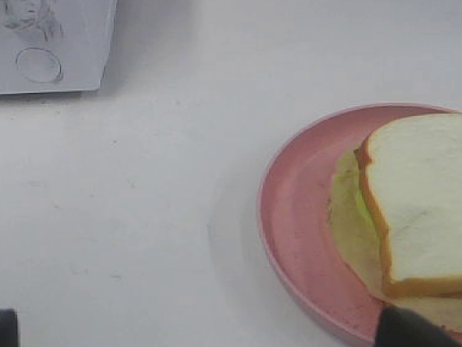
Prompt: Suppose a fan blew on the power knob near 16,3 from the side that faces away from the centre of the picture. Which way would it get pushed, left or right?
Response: right

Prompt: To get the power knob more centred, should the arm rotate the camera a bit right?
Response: no

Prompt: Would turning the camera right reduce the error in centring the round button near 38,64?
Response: no

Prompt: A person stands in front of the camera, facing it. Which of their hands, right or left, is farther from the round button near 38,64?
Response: left

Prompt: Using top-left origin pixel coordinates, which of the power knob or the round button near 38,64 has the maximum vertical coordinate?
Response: the round button

